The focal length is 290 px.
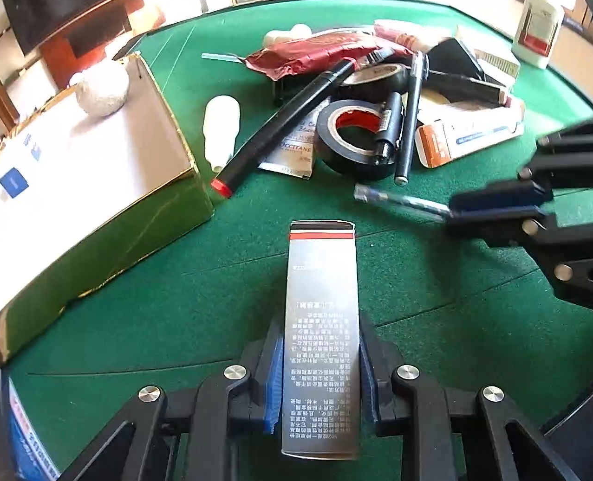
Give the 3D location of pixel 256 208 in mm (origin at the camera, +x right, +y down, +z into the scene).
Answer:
(-24, -19, 172)

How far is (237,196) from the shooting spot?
0.178 meters

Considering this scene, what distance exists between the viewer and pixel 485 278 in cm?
13.6

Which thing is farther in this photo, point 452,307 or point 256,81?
point 256,81

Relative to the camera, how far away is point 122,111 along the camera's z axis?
23.6cm

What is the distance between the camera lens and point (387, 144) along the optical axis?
152 mm

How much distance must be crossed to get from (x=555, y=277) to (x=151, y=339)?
201mm

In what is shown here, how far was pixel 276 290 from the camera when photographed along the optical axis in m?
0.146

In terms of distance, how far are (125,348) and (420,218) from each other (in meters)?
0.191

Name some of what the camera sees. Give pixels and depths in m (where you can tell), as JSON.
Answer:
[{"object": "pen", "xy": [397, 200], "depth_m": 0.157}, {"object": "slim grey box", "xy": [322, 319], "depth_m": 0.093}, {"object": "white bottle", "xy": [538, 27]}, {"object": "white ball", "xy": [101, 87], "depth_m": 0.213}, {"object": "green felt table", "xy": [229, 274], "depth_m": 0.154}, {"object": "open gold box", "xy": [160, 208], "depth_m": 0.138}]

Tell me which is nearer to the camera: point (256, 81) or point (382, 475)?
point (382, 475)

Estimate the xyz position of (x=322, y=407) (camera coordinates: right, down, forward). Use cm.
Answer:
(0.7, 5.2, 7.8)

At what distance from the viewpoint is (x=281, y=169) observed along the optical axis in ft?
0.594

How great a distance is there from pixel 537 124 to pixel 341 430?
0.335 meters

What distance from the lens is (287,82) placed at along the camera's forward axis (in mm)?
208

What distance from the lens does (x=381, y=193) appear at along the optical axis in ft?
0.536

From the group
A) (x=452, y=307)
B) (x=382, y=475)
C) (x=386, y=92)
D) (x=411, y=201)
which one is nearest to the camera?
(x=382, y=475)
